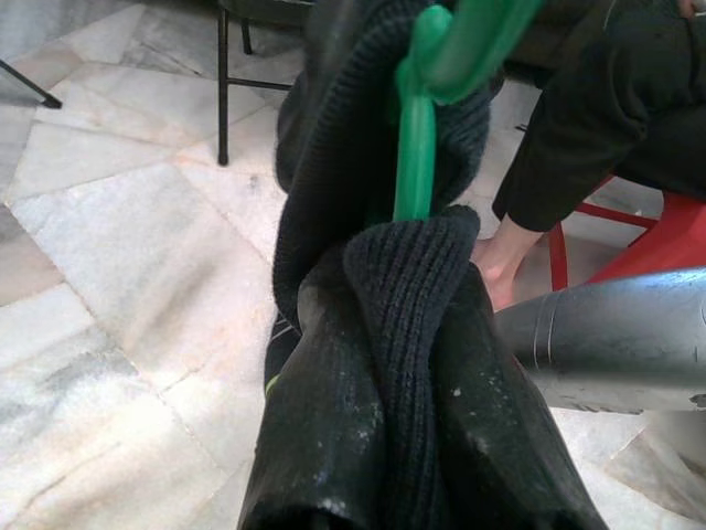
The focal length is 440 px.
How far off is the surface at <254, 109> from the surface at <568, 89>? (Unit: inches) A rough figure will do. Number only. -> 31
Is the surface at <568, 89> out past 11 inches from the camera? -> yes
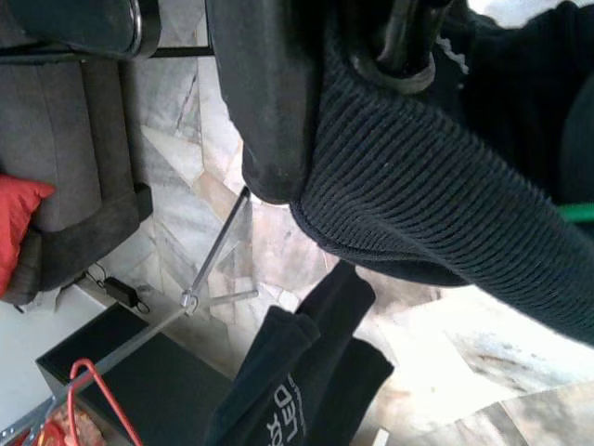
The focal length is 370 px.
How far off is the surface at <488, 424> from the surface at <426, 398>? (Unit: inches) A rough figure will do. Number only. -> 7
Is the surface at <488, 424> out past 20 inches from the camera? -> yes
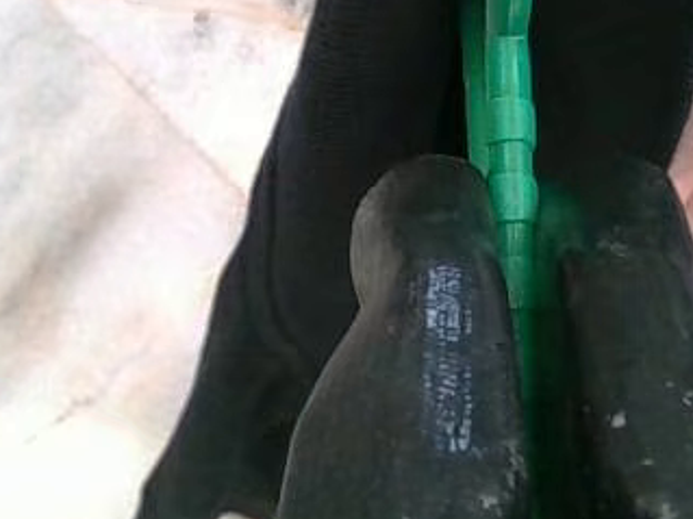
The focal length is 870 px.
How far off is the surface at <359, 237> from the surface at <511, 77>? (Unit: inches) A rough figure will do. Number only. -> 1
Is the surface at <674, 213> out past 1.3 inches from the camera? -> yes
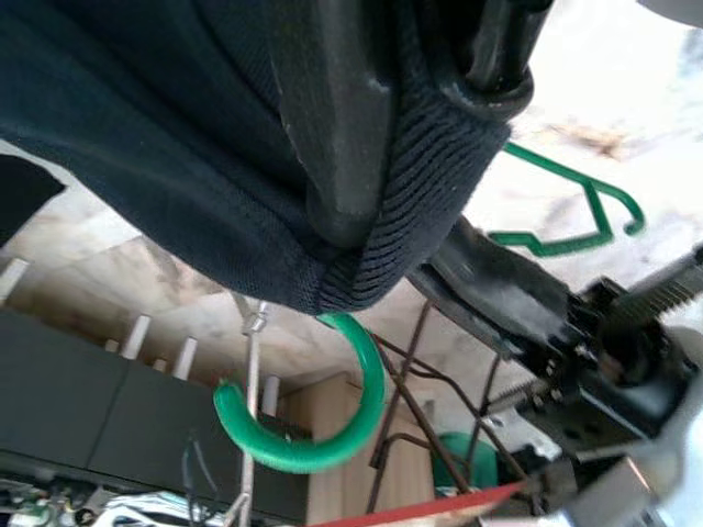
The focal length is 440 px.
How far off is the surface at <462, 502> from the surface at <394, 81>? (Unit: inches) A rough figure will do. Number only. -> 30
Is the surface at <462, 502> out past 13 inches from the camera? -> yes
